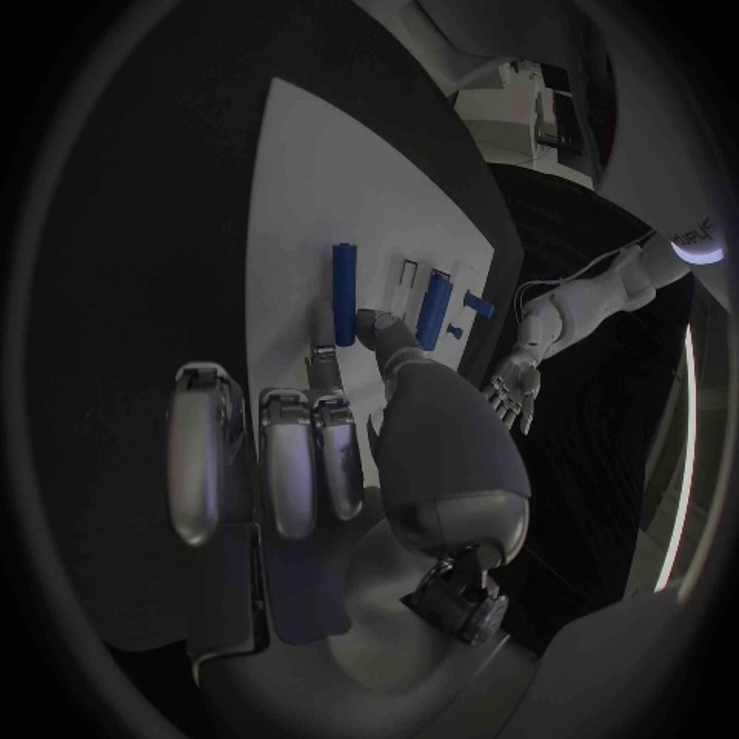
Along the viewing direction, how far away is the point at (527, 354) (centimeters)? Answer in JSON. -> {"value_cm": 41.7}
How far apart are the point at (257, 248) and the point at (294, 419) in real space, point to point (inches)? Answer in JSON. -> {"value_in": 3.3}
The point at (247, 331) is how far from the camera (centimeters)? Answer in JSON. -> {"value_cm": 11.2}
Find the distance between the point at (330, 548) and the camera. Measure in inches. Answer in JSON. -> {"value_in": 2.4}
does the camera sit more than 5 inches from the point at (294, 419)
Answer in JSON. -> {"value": false}
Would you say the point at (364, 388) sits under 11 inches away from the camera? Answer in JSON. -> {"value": true}
